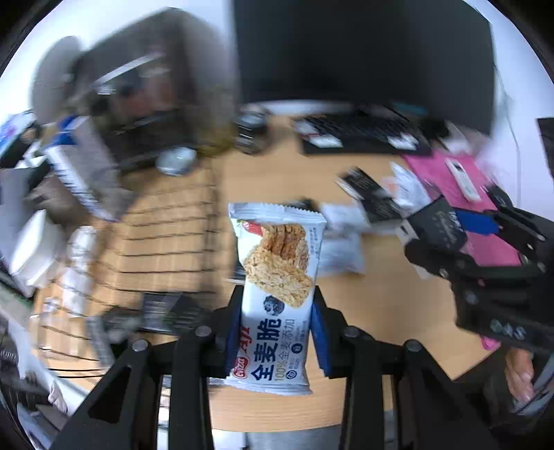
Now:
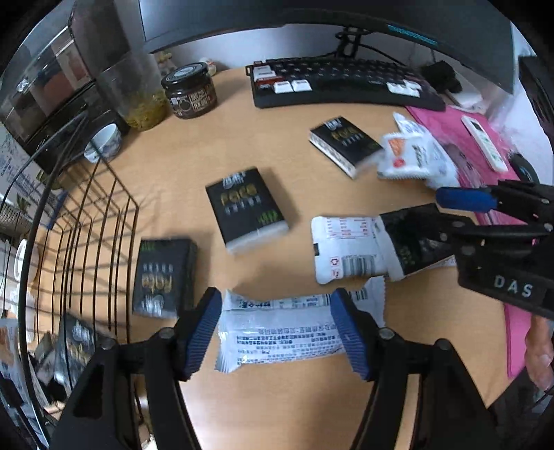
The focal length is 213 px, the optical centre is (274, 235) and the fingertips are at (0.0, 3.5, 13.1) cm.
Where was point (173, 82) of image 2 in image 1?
[248, 129]
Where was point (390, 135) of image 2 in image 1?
[388, 179]
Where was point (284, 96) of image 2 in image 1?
[320, 148]
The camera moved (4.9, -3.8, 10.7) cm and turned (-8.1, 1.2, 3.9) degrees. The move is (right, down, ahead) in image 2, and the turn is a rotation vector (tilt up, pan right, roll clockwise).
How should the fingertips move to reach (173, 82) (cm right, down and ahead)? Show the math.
In image 1: (248, 129)
Lens distortion: too large to triangulate
Depth ≈ 18.8 cm
Right of the camera ≈ -12.2 cm
Down from the camera ≈ -18.5 cm
Offset = (right, down, depth) - fingertips = (-12.2, -18.5, 18.8) - (0.0, 3.5, 13.1) = (-12.2, -22.0, 5.7) cm
Between the fingers? no
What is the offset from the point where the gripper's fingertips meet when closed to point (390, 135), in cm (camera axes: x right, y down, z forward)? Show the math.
In image 1: (388, 179)
Lens distortion: too large to triangulate
Depth ≈ 18.8 cm
Right of the camera ≈ 12.5 cm
Down from the camera ≈ -10.9 cm
Offset = (right, down, depth) - fingertips = (12.5, -10.9, 18.8) - (0.0, 3.5, 13.1) = (12.5, -14.4, 5.7) cm
Between the fingers? no
